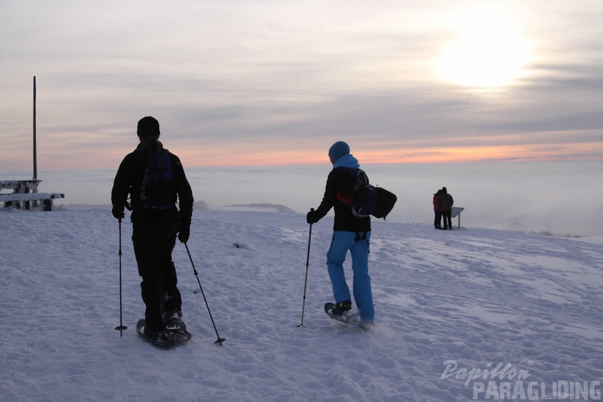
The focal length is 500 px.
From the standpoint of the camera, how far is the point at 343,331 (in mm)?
6465

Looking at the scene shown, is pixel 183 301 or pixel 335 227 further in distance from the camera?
pixel 183 301

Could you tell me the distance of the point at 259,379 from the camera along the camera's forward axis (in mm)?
4980

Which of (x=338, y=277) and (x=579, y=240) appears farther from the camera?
(x=579, y=240)

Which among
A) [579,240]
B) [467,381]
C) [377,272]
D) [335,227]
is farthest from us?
[579,240]

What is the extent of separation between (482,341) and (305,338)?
2.23 metres

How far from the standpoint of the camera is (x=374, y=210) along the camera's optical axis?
6.15m

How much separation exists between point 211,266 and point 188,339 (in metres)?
4.40

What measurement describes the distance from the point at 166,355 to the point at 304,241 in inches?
357

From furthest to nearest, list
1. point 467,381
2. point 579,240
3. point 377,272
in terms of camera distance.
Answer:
point 579,240
point 377,272
point 467,381

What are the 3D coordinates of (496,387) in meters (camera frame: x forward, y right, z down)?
(5.02, 1.95, 1.86)

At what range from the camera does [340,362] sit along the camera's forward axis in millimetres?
5473

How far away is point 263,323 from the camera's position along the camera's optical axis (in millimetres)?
6785

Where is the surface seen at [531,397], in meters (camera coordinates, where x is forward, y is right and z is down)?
(4.81, 2.19, 1.88)

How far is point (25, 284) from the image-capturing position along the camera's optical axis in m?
8.08

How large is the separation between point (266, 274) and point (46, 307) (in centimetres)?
411

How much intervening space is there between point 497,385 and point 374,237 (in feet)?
36.3

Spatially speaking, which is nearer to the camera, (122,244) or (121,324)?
(121,324)

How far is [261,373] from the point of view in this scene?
16.9 ft

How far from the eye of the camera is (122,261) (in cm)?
1015

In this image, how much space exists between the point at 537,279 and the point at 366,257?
630cm

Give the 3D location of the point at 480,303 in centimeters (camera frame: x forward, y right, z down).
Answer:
(859, 306, 175)

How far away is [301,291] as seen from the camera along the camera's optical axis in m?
8.82
